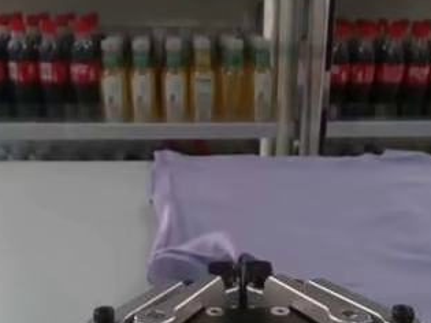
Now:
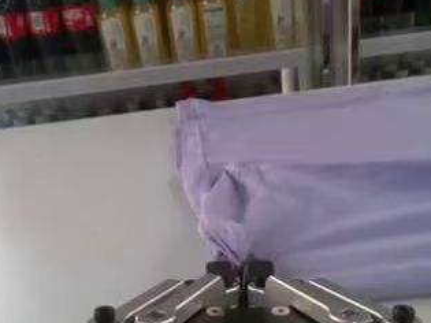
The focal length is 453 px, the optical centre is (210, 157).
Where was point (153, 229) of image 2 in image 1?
[126, 246]
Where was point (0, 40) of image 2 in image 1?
[11, 83]
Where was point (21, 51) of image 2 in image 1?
[27, 95]
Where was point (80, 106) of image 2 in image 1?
[71, 150]
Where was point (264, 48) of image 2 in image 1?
[245, 119]
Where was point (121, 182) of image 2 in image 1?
[105, 211]
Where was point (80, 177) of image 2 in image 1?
[72, 203]
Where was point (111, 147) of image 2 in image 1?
[100, 184]
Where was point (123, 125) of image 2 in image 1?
[112, 168]
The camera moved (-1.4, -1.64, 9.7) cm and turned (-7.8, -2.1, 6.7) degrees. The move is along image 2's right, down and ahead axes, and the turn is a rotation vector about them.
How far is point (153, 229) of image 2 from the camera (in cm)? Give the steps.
Same point in image 1: (126, 246)
Lens distortion: small
Corrected for the turn = (126, 246) rotated by (7.8, 2.1, -6.7) degrees = (152, 191)
Shift in y = 191 - 229 = -38 px
Pixels from centre = 191 - 157 = 34 px
Depth = (focal length * move down - pixels from centre * move ahead) / shift = (453 * (-1.64) - 34 * 9.7) / (-38) = (-742.92 - 329.8) / (-38) = -1072.72 / (-38) = 28.2 cm
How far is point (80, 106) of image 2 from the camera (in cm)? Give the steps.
Same point in image 1: (71, 150)
Lens distortion: small
Corrected for the turn = (71, 150) rotated by (7.8, 2.1, -6.7) degrees = (84, 104)
Shift in x = 84 - 80 = 4 px, too small to triangulate
Depth by eye ~ 124.1 cm
